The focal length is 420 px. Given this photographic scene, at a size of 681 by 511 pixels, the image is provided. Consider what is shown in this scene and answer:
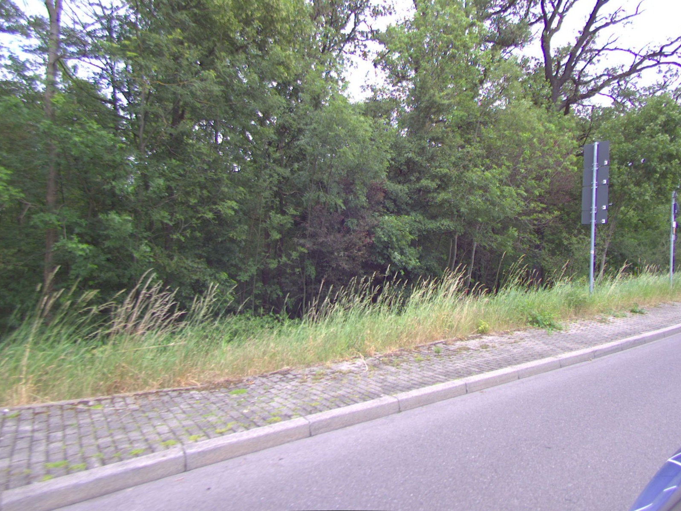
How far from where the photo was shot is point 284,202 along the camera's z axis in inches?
589

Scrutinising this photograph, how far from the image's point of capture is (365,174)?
12.5 meters

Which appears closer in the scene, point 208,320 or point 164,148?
point 208,320

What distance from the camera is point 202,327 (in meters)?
10.5

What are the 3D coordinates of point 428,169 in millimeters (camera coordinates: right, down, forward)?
(3152, -2973, 15074)

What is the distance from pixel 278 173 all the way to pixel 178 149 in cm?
348

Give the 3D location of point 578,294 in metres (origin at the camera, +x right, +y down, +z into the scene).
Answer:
(5.34, 0.85, 9.48)

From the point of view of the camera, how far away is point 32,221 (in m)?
7.84

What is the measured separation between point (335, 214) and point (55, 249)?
7.84 meters

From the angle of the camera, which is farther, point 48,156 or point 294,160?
point 294,160

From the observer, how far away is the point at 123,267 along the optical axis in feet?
33.3

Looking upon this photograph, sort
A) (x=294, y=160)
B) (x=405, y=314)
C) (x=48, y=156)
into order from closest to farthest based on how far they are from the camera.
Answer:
(x=405, y=314)
(x=48, y=156)
(x=294, y=160)

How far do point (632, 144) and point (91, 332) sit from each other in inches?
847

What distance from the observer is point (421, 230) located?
1439cm

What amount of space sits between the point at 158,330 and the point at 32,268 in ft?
10.3

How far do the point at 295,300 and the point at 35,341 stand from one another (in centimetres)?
659

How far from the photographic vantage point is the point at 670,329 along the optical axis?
818cm

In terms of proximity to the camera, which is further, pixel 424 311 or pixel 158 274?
pixel 158 274

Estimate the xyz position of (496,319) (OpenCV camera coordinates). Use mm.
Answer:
(2755, 1079, 7431)

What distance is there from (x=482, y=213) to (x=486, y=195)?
1.33 meters

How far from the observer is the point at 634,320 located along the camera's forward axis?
29.8ft

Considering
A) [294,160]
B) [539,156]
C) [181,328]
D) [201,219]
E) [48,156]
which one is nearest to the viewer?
[48,156]

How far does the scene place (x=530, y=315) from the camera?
836cm
